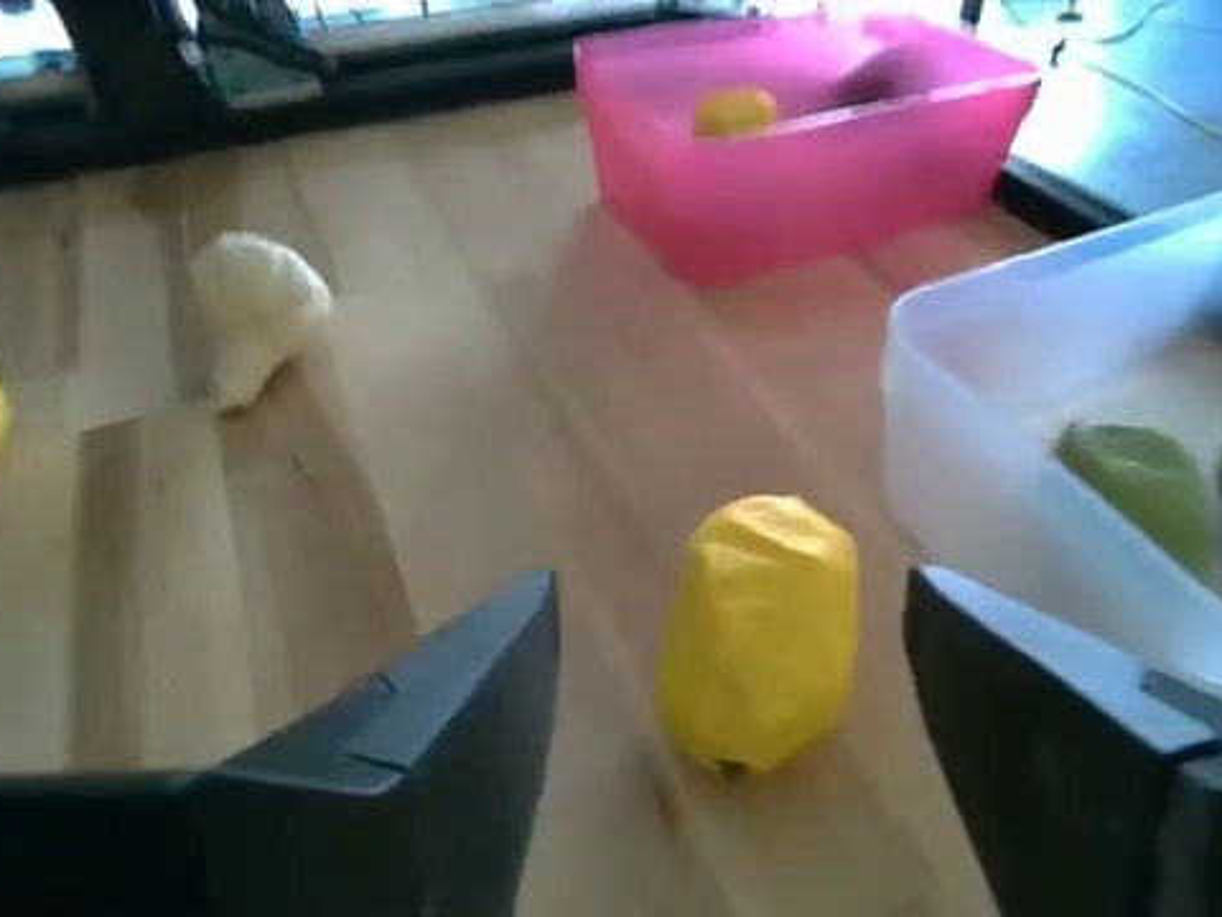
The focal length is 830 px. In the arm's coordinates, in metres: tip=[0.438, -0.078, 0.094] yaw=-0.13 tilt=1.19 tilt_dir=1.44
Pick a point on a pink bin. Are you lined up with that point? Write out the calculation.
Pink bin: at (775, 199)
Where the gripper would land if lowered vertically: (717, 900)
Gap right in the image ≈ 0.033 m
Gap up in the image ≈ 0.249 m
Image right, in the arm's axes = (cos(yaw), sin(yaw)) = (cos(-0.13), sin(-0.13)) = (0.992, -0.130)
Image up, in the arm's axes = (-sin(yaw), cos(yaw)) = (0.130, 0.992)
Move = gap right × image right + gap up × image up = 0.033 × (0.992, -0.130) + 0.249 × (0.130, 0.992) = (0.065, 0.243) m
Target = tip + move = (0.438, -0.078) + (0.065, 0.243) = (0.503, 0.165) m
Distance to move = √(0.065² + 0.243²) = 0.252 m
Lined up (within 0.02 m)? 0.252 ≥ 0.02, so no
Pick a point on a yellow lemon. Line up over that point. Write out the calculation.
Yellow lemon: at (759, 650)
Where the gripper would land if lowered vertically: (717, 900)
Gap right in the image ≈ 0.009 m
Gap up in the image ≈ 0.037 m
Image right, in the arm's axes = (cos(yaw), sin(yaw)) = (cos(-0.13), sin(-0.13)) = (0.992, -0.130)
Image up, in the arm's axes = (-sin(yaw), cos(yaw)) = (0.130, 0.992)
Move = gap right × image right + gap up × image up = 0.009 × (0.992, -0.130) + 0.037 × (0.130, 0.992) = (0.014, 0.036) m
Target = tip + move = (0.438, -0.078) + (0.014, 0.036) = (0.452, -0.042) m
Distance to move = √(0.014² + 0.036²) = 0.039 m
Lined up to begin with (within 0.02 m)? 0.039 ≥ 0.02, so no
